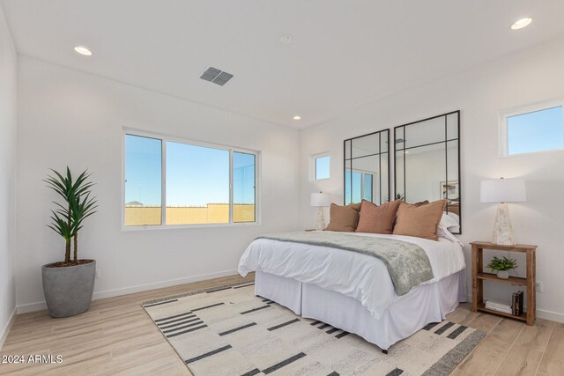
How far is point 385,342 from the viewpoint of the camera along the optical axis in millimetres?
2062

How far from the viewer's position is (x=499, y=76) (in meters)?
3.06

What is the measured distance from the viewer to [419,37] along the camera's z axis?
105 inches

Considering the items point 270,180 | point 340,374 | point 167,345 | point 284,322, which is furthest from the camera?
point 270,180

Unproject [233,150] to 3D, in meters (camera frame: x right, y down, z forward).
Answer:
(-0.85, -0.66, 4.85)

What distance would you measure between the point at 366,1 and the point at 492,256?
2.87 metres

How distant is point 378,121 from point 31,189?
14.6 feet

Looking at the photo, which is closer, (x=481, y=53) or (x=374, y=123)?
(x=481, y=53)

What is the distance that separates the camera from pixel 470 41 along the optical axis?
274cm

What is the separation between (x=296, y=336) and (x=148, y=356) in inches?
45.2

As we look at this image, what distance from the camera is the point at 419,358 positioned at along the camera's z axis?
2006 millimetres

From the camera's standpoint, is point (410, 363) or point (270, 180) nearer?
point (410, 363)

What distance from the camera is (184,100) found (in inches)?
165

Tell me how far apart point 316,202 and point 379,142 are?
141cm

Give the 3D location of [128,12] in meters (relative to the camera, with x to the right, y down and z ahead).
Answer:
(-1.28, -1.46, 2.34)

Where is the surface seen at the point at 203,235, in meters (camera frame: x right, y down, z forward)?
(-1.21, 0.73, 4.32)

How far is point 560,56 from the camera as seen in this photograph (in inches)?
105

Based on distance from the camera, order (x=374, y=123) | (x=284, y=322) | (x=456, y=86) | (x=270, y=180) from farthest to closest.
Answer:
(x=270, y=180) > (x=374, y=123) > (x=456, y=86) > (x=284, y=322)

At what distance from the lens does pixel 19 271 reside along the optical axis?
292 centimetres

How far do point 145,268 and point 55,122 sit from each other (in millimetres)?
2043

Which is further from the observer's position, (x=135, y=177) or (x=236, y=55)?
(x=135, y=177)

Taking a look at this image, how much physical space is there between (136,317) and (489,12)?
425 cm

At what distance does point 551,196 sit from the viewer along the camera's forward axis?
269 cm
